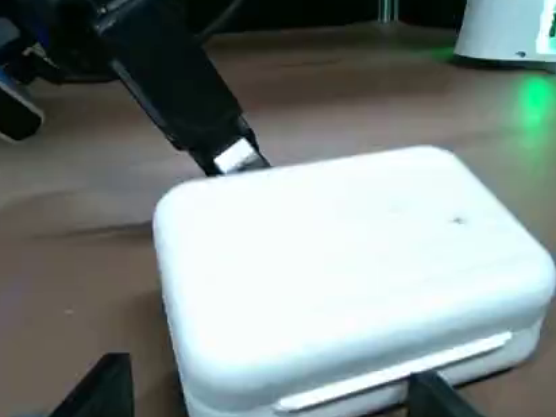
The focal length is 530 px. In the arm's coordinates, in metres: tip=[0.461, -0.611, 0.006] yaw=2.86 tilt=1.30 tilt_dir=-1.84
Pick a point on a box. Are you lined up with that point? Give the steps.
Box: at (350, 275)
Where the gripper would land if lowered vertically: (277, 364)
Gap right in the image: about 0.022 m
Gap up in the image: about -0.004 m
Image right, in the arm's axes = (cos(yaw), sin(yaw)) = (cos(2.86), sin(2.86)) = (-0.961, 0.278)
Image up, in the arm's axes = (-sin(yaw), cos(yaw)) = (-0.278, -0.961)
Move = gap right * image right + gap up * image up = 0.022 * (-0.961, 0.278) + (-0.004) * (-0.278, -0.961) = (-0.020, 0.010) m
Target = tip + move = (0.461, -0.611) + (-0.020, 0.010) = (0.441, -0.601) m
Distance to move = sqrt((-0.020)^2 + 0.010^2) = 0.022 m
Lined up (within 0.02 m)? 0.022 >= 0.02, so no
